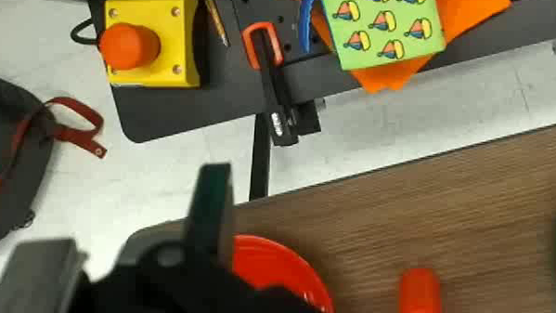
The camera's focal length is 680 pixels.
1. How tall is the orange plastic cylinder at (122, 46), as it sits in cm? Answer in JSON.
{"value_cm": 10.0}
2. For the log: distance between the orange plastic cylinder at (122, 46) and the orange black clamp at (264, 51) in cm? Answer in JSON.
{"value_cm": 12.3}
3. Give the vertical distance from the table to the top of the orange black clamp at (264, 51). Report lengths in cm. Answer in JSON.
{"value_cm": 4.0}
